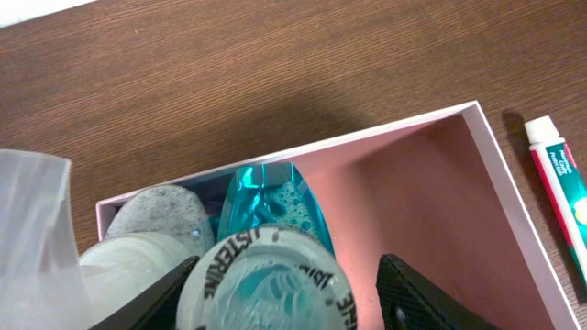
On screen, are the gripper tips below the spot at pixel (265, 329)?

No.

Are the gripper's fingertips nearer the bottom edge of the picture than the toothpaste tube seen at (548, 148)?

Yes.

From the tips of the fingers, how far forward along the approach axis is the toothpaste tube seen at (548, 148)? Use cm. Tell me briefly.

13.5 cm forward.

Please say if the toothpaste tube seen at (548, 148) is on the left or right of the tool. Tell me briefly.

Right, that's it.

